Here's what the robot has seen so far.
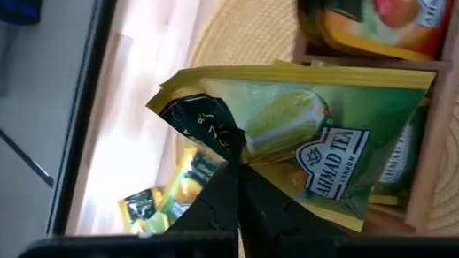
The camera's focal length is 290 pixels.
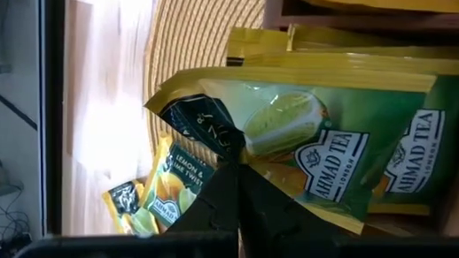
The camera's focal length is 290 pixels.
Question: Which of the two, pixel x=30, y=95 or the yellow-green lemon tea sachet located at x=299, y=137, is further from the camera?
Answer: pixel x=30, y=95

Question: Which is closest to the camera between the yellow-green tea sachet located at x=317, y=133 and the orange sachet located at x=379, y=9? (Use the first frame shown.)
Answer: yellow-green tea sachet

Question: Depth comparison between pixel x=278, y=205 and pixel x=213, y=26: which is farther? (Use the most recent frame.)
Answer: pixel x=213, y=26

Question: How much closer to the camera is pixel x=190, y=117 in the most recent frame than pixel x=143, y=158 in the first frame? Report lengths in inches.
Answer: 7.9

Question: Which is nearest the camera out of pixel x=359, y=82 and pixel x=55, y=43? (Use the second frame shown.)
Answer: pixel x=359, y=82

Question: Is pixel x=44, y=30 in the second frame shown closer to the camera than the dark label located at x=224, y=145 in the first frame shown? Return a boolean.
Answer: False

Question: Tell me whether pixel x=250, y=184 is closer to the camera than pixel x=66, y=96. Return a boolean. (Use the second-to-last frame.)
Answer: True

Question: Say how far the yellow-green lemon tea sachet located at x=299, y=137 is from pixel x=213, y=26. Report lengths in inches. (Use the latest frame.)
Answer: 4.6

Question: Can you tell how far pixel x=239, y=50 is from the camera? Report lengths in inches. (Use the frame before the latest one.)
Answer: 9.6

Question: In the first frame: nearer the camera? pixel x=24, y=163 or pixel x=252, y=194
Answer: pixel x=252, y=194

